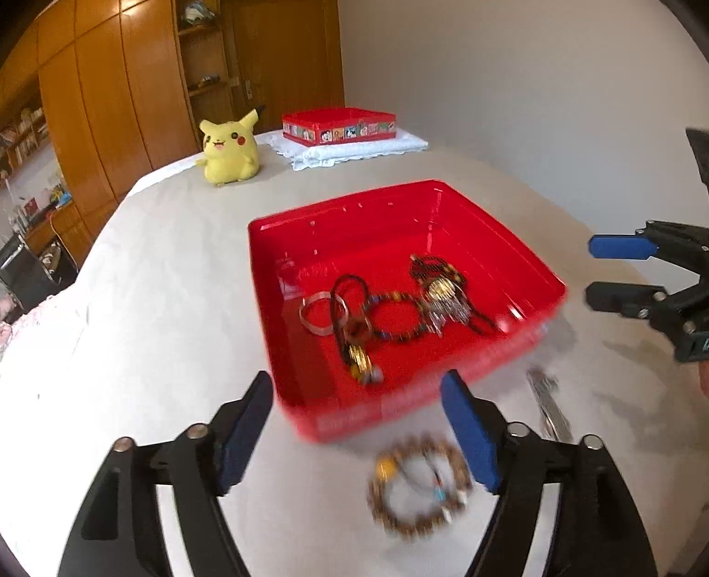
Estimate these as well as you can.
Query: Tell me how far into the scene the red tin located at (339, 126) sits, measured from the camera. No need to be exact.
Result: In this image, the depth of the red tin located at (339, 126) is roughly 59 centimeters.
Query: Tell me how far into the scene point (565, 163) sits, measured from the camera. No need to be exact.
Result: In this image, the depth of point (565, 163) is roughly 77 centimeters.
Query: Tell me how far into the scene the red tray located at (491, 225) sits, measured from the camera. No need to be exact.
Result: In this image, the depth of the red tray located at (491, 225) is roughly 28 centimeters.
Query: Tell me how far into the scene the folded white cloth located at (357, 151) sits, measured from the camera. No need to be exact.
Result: In this image, the depth of the folded white cloth located at (357, 151) is roughly 59 centimeters.
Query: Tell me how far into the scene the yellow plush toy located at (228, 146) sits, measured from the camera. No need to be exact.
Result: In this image, the depth of the yellow plush toy located at (228, 146) is roughly 48 centimeters.
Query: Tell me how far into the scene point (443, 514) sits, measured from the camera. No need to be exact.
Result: In this image, the depth of point (443, 514) is roughly 14 centimeters.
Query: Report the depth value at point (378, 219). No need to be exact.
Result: The photo places point (378, 219) at a depth of 35 centimeters.
